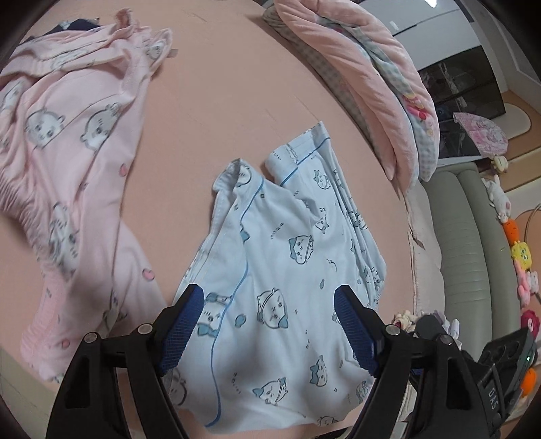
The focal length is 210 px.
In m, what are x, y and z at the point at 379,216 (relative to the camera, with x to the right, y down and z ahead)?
(0.299, -0.034, 0.495)

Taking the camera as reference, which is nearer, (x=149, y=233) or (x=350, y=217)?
(x=149, y=233)

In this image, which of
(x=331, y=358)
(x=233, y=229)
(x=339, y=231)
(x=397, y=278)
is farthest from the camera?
(x=397, y=278)

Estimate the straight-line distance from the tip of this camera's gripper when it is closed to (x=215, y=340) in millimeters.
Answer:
70

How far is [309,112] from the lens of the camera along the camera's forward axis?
1.334 ft

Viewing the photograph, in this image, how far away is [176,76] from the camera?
0.658ft

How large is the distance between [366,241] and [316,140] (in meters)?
0.21

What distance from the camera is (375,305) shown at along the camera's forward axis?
31.6cm

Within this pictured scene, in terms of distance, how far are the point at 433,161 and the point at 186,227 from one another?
3.094ft

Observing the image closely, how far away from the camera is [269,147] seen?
0.28 m

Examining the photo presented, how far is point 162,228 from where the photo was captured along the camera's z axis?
0.16m

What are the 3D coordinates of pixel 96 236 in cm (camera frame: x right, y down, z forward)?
(-9.5, 0.4, 8.7)

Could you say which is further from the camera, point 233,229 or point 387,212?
point 387,212

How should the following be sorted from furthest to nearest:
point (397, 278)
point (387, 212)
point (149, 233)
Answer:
point (387, 212) → point (397, 278) → point (149, 233)

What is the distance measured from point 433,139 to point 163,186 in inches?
35.51

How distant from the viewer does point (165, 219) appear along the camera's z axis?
0.527ft

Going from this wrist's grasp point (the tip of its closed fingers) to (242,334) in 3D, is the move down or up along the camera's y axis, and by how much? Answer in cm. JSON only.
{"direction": "down", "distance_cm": 5.6}

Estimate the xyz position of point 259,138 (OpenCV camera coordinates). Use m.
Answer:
(-0.011, -0.125, 0.267)

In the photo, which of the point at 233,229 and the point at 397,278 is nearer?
the point at 233,229

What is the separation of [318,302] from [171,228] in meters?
0.18

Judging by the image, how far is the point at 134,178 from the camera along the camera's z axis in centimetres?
14.8

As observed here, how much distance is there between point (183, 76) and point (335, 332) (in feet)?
1.31

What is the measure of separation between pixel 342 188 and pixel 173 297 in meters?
0.31

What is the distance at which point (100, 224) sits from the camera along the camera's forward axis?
93 mm

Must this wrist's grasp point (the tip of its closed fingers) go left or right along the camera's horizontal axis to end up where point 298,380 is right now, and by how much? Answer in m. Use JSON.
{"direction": "right", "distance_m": 0.034}

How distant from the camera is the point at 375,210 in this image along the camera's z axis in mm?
489

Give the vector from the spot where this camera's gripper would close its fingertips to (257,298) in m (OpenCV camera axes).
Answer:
(-0.009, 0.029, 0.052)
